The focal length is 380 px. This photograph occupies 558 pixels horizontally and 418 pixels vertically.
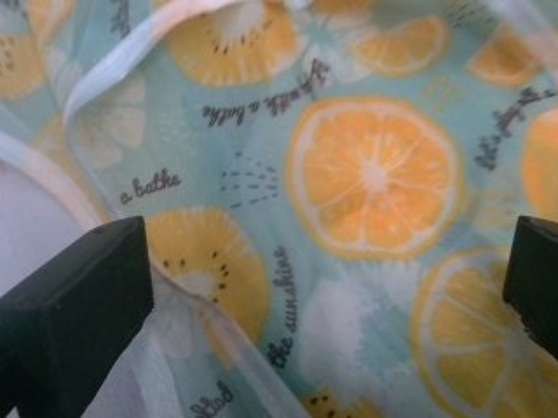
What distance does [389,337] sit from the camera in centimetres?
9.9

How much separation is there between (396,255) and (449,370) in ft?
0.107

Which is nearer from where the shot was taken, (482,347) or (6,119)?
(482,347)

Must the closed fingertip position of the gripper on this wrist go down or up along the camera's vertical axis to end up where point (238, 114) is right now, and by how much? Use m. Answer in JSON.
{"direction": "up", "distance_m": 0.034}

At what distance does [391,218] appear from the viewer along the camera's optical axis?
0.107 meters

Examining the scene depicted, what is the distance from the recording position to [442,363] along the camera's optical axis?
3.84 inches

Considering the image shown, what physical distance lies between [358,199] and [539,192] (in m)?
0.046

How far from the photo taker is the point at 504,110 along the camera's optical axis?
4.36 inches

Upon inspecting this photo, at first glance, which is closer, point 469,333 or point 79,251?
point 79,251

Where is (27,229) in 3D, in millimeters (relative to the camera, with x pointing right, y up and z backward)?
(-75, -6, -115)

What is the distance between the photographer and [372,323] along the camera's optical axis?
100mm

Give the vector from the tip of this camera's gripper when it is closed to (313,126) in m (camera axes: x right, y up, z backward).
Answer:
(-0.002, 0.034, -0.004)

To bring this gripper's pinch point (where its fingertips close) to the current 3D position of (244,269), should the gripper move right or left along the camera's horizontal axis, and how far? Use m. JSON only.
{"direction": "left", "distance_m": 0.022}

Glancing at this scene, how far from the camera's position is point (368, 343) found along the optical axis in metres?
0.099

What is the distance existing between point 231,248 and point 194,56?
64 millimetres

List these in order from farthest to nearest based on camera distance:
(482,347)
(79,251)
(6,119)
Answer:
(6,119) → (482,347) → (79,251)

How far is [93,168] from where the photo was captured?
10.4 centimetres

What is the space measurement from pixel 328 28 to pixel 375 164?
5.0 centimetres

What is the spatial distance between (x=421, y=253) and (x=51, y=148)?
11.4 centimetres

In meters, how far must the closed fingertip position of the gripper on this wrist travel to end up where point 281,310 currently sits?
0.024

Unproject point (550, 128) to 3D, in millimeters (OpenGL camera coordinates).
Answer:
(71, 21, -96)

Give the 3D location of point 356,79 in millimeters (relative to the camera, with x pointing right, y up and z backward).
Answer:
(25, 42, -120)

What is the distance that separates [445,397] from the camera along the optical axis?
96mm

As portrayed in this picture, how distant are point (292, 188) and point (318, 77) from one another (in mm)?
39

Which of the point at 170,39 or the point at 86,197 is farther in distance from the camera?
the point at 170,39

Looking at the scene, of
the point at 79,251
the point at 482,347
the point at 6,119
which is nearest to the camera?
the point at 79,251

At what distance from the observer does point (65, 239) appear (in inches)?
4.01
